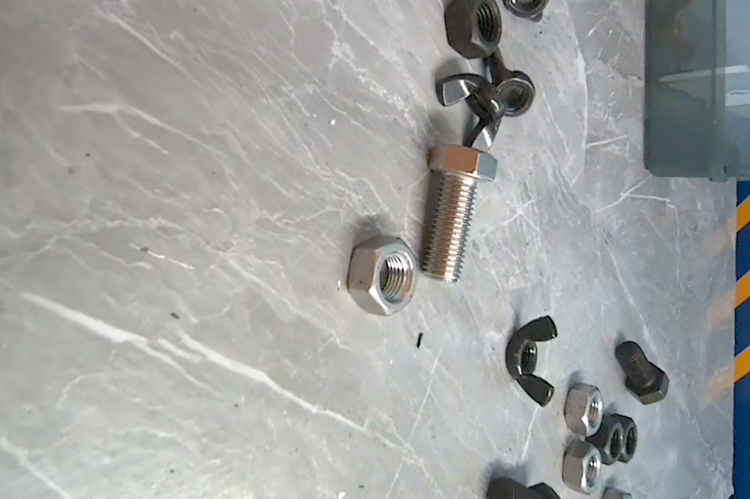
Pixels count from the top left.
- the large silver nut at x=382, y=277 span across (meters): 0.025
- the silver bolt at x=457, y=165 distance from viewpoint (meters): 0.224
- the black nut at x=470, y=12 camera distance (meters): 0.239
